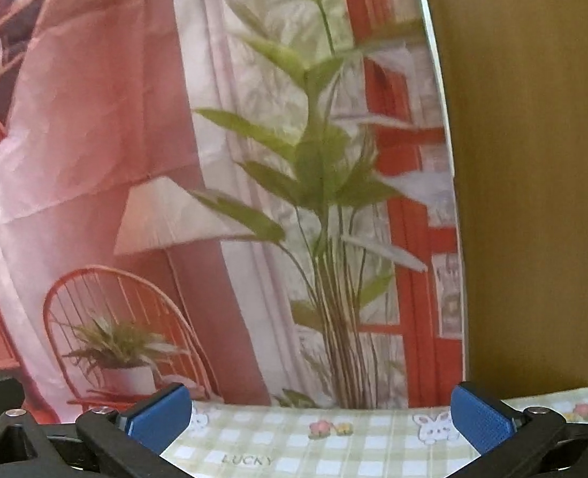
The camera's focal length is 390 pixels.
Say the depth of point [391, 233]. 63 cm
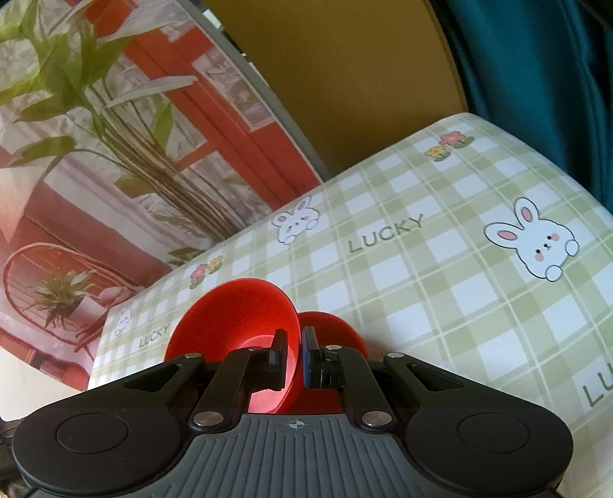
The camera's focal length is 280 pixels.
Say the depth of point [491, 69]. 27 cm
